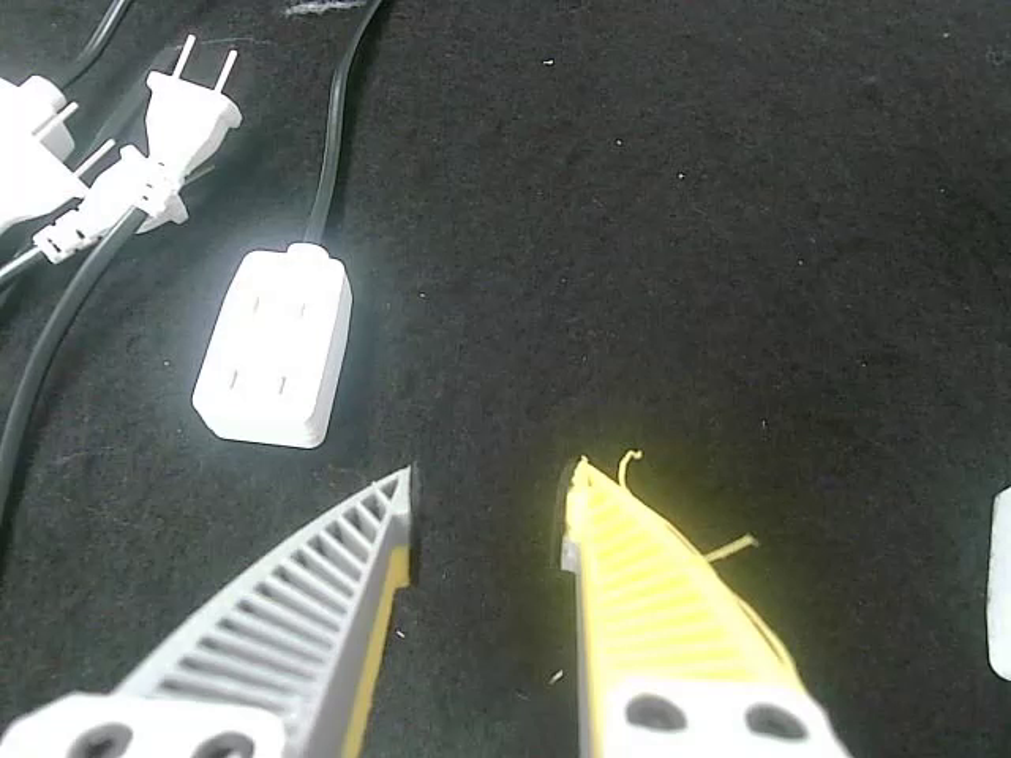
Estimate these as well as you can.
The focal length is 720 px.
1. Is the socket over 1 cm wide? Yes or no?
yes
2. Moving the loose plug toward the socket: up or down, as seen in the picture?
down
